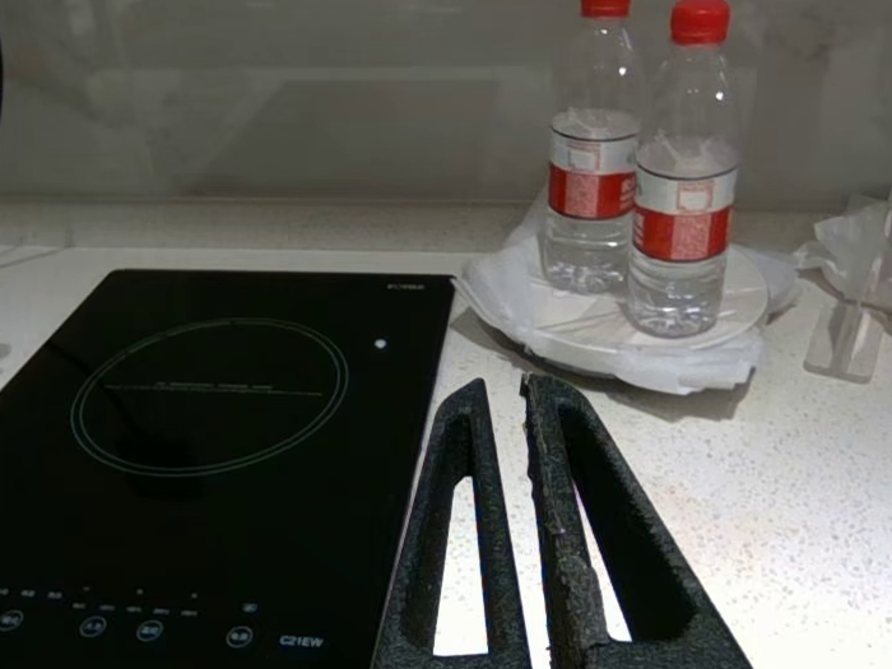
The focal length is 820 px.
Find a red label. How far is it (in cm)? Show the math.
Location: (669, 236)
Endpoints: (633, 233), (728, 233)
Size in the image = 728 − 633 = 95 px
Actual size ≈ 5.7 cm
Distance from the camera = focal length × actual size ÷ size in the image = 820 × 5.7 ÷ 95 = 49.2 cm
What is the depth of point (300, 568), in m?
0.43
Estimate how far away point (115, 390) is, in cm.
56.3
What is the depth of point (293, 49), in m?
0.64
